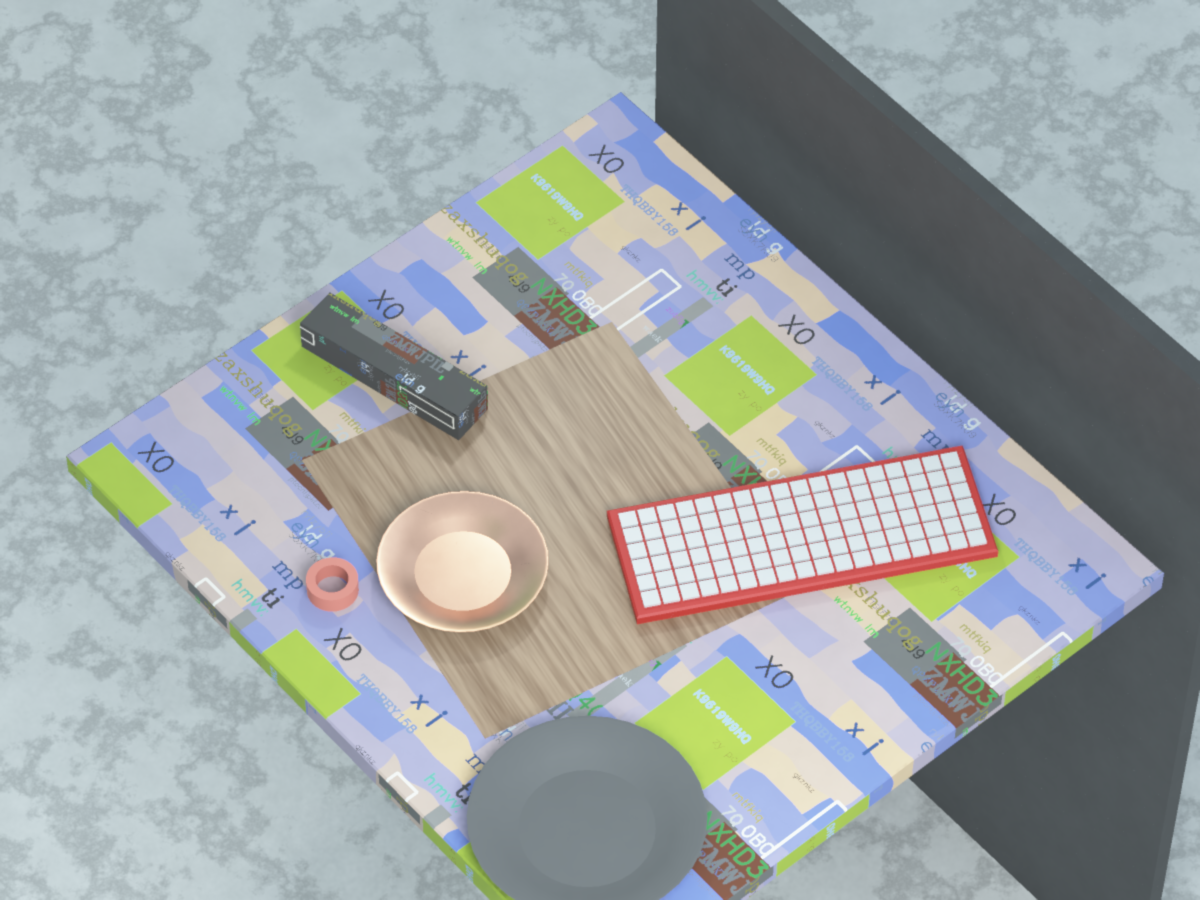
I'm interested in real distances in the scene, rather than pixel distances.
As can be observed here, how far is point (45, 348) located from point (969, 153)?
1.179 metres

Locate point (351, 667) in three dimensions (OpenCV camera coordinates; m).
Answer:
(-0.236, 0.207, 4.660)

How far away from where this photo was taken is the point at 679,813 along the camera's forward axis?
4549mm

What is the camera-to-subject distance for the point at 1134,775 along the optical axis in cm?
514.6

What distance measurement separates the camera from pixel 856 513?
186.89 inches

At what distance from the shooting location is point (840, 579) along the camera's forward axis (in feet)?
15.440

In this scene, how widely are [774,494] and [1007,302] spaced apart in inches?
11.82

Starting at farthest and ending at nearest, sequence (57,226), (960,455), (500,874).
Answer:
(57,226), (960,455), (500,874)

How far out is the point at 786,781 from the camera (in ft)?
15.045

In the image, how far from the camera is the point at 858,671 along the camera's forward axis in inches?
183.43

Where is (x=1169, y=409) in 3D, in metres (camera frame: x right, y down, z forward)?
(0.542, -0.039, 4.668)

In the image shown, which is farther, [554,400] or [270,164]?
[270,164]

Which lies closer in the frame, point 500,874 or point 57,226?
point 500,874

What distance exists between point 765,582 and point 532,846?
36.4cm

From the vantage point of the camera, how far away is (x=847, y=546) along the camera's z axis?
4727 mm

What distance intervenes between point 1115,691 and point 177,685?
3.884 ft

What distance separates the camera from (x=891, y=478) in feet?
15.665
